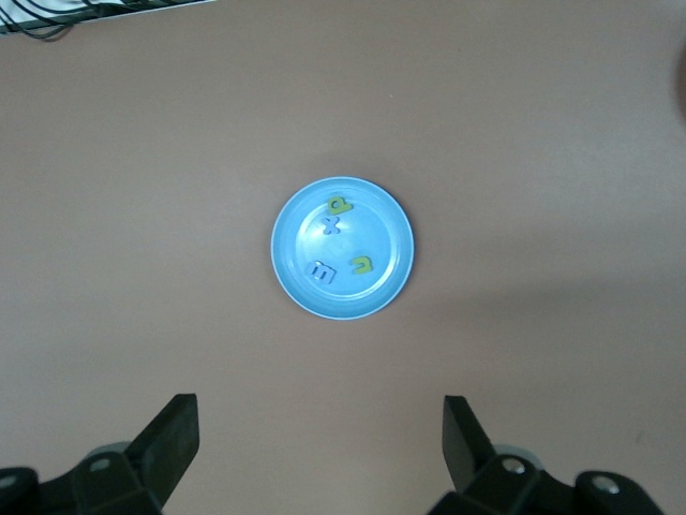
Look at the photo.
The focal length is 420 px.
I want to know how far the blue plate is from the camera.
approximately 59.5 centimetres
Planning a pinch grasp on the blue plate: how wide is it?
approximately 20.1 centimetres
